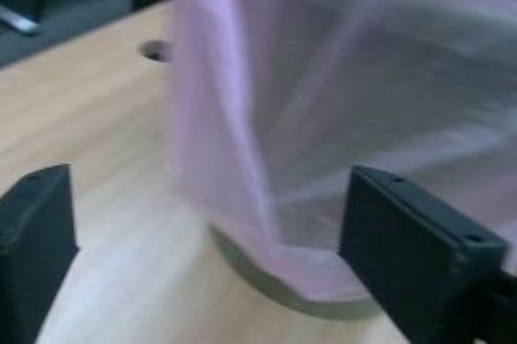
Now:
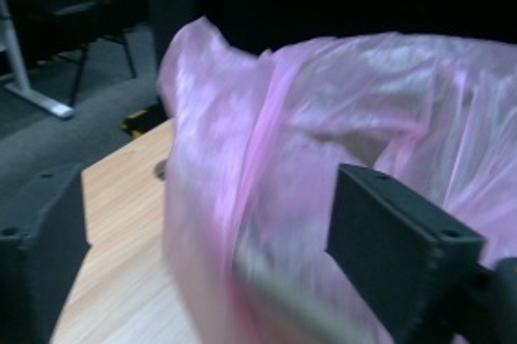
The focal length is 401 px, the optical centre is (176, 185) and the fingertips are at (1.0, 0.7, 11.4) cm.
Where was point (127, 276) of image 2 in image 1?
[114, 138]
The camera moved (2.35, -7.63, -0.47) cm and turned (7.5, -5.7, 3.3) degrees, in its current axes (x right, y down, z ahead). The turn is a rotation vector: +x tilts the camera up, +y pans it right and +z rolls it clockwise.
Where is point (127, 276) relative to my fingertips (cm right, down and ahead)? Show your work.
In image 1: (114, 138)
Lens distortion: small
Without the rotation = (114, 138) rotated by (-7.5, 5.7, -3.3) degrees = (154, 193)
Parallax in y = 193 - 276 = -83 px
Pixels from centre = 193 - 185 = 8 px
Depth = (focal length * move down - pixels from centre * move ahead) / parallax = (401 * (-7.63) - 8 * (-0.47)) / (-83) = (-3059.63 - (-3.76)) / (-83) = -3055.87 / (-83) = 36.8 cm
Right of the camera = (x - centre x) * depth / focal length = (127 - 176) * 36.8 / 401 = -4.5 cm
Down from the camera = (y - centre y) * depth / focal length = (276 - 185) * 36.8 / 401 = 8.4 cm
From the fingertips = (right, down, depth) - fingertips = (-4.5, 8.4, 36.8) - (1.0, 0.7, 11.4) = (-5.5, 7.7, 25.4) cm
Is that point where the fingertips would close? no
